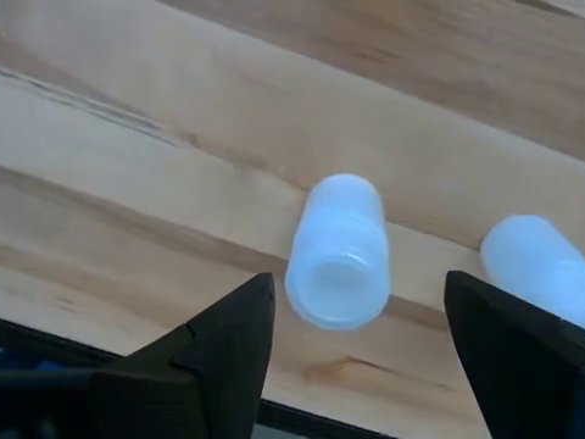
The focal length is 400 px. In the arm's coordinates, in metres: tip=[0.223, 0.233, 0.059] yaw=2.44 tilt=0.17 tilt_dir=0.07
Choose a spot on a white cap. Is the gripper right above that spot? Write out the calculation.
White cap: at (338, 278)
Going straight down, the gripper lands at: (367, 273)
Offset right in the picture: about -0.008 m
Offset up in the picture: about -0.001 m
Picture right, in the arm's axes = (cos(yaw), sin(yaw)) = (cos(2.44), sin(2.44)) = (-0.764, 0.645)
Picture up, in the arm's axes = (-sin(yaw), cos(yaw)) = (-0.645, -0.764)
Move = offset right * picture right + offset up * picture up = -0.008 * (-0.764, 0.645) + (-0.001) * (-0.645, -0.764) = (0.007, -0.004) m
Target = tip + move = (0.223, 0.233) + (0.007, -0.004) = (0.230, 0.229) m
Distance to move = sqrt(0.007^2 + (-0.004)^2) = 0.008 m
Lined up (within 0.02 m)? 0.008 < 0.02, so yes
